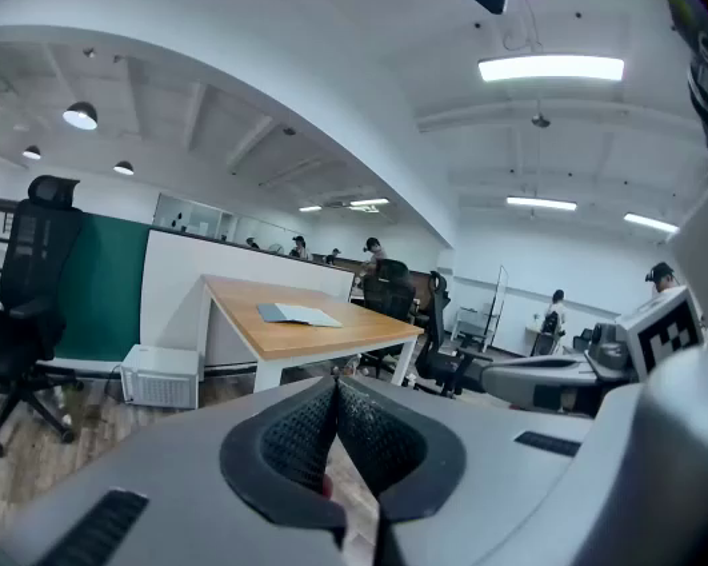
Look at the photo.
Length of the straight line joining the spot at pixel (447, 318) and the notebook at pixel (298, 315), in metres? -> 4.83 m
What is the depth value of the notebook at pixel (298, 315), in metres? -> 0.76 m
In this picture, how far from the camera is the spot at pixel (459, 148), in metres? -> 3.03 m
Say the depth of the spot at pixel (163, 198). Give it in metres. -> 4.12 m
Assess if the spot at pixel (387, 142) is at a larger distance from the camera than the spot at pixel (258, 386). (Y/N) -> Y
Which of these is closer to the viewer: the spot at pixel (447, 318) or the spot at pixel (342, 239)? -> the spot at pixel (447, 318)
Estimate how far the spot at pixel (459, 148) lies from the spot at pixel (512, 207) in the physical scene. Give it in metres. -> 2.18 m
